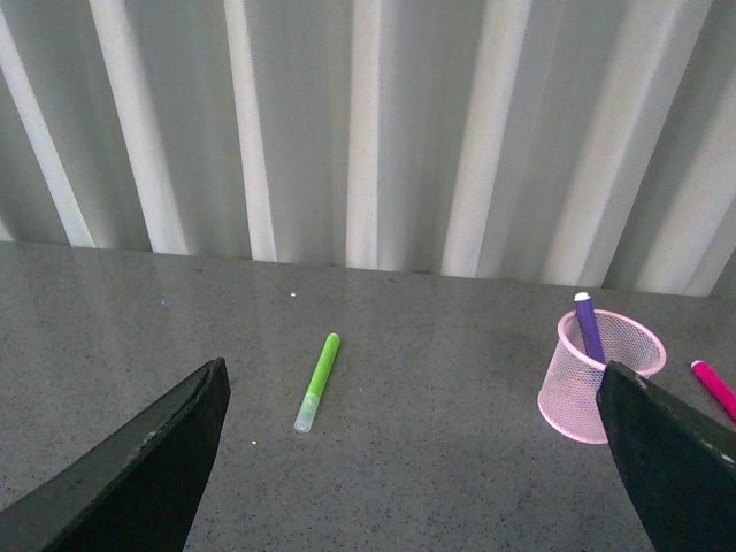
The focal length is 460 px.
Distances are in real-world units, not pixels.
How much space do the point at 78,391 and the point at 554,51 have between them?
645 mm

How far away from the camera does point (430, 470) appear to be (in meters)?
0.40

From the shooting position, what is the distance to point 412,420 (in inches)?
17.47

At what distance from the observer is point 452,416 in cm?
44.9

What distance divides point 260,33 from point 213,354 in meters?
0.37

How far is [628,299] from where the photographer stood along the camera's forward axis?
653mm

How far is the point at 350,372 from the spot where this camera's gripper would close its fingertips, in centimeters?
40.3

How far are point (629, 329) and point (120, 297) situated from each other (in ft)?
1.98

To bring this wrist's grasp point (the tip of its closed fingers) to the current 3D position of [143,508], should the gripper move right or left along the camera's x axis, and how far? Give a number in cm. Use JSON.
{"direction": "left", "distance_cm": 4.3}

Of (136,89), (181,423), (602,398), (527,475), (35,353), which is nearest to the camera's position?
(181,423)

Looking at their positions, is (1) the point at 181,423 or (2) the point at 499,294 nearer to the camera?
(1) the point at 181,423

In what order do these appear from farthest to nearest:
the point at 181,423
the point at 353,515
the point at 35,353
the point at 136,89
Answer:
the point at 136,89, the point at 35,353, the point at 353,515, the point at 181,423

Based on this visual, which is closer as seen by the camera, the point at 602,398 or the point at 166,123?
the point at 602,398

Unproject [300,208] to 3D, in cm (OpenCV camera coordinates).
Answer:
(-9.8, -10.8, 67.0)

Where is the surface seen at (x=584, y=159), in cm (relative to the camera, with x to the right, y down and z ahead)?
(28.6, -16.3, 60.1)

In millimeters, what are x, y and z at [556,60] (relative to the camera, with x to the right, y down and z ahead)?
(226, -267, 546)

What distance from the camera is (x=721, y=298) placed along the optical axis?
668mm

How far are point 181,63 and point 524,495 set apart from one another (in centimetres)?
62.2

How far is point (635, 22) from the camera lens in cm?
50.1

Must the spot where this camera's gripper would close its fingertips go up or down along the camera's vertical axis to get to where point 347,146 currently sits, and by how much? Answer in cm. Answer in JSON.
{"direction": "up", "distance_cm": 20.3}

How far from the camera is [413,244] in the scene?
0.69 metres

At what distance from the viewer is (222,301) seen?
0.60 metres

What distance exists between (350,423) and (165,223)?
435 mm

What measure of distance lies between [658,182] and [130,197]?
2.503 feet

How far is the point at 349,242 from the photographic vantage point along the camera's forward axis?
2.245ft

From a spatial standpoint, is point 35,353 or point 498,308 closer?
point 35,353

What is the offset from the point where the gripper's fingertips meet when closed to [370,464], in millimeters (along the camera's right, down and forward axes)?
(-6, 137, 298)
